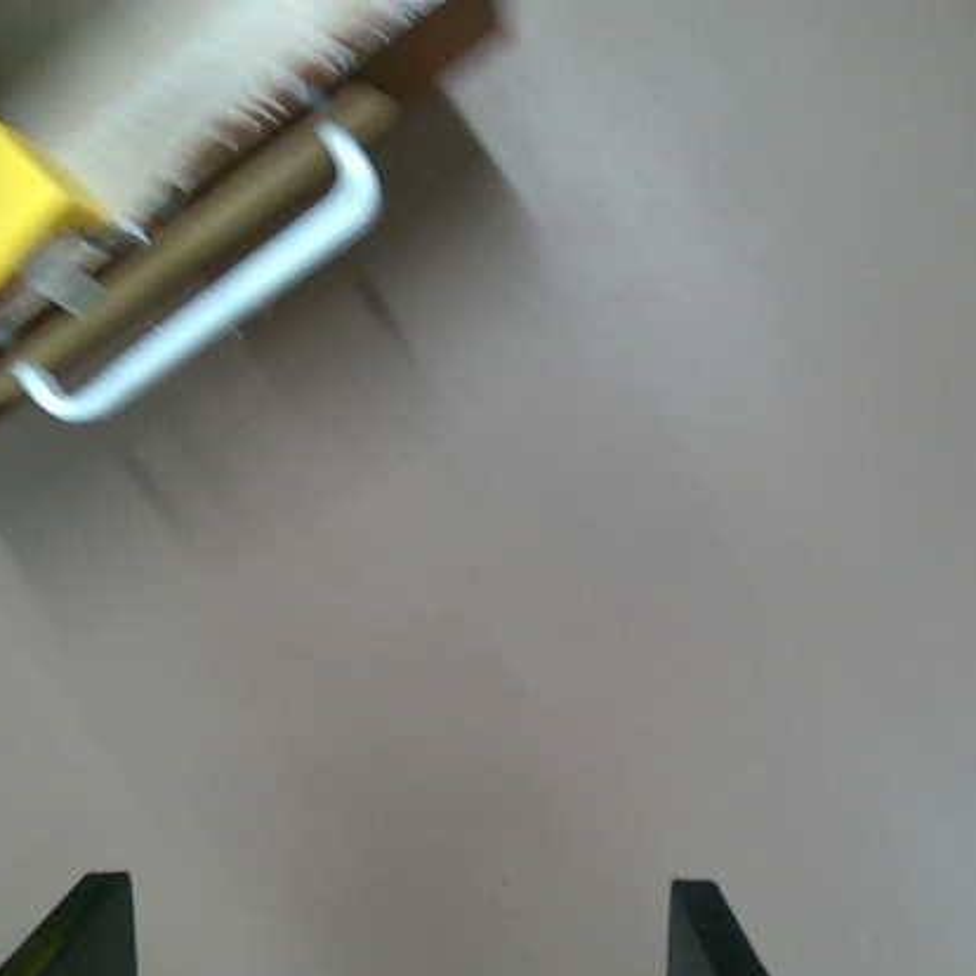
Is the strip of image to the left of the handle wider than the strip to its right?
=> No
Scanning the gripper right-to-left across the camera view, does it line up with the handle before or after crossing where it is now?
=> After
